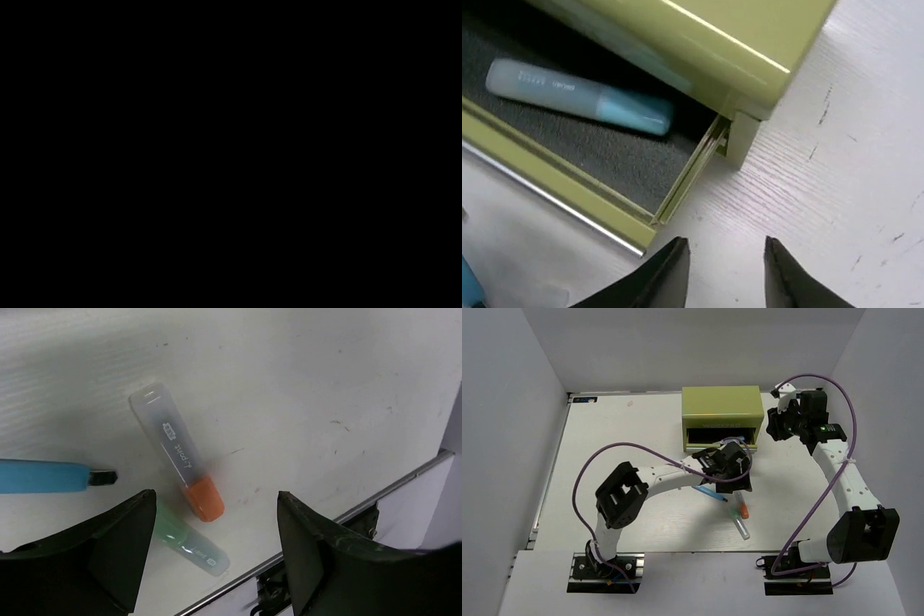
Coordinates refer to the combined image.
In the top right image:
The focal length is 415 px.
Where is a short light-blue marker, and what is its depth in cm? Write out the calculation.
Position in the image: (575, 95)
Endpoints: (487, 73), (672, 121)
Apparent size = sqrt((672 - 487)^2 + (121 - 73)^2) = 191 px
True size ≈ 12.0 cm
Distance from the camera = focal length * true size / apparent size = 415 * 12.0 / 191 = 26.1 cm
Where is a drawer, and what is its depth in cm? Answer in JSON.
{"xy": [533, 168], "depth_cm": 21.3}
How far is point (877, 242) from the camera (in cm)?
36.6
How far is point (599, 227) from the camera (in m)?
0.22
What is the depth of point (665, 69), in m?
0.19
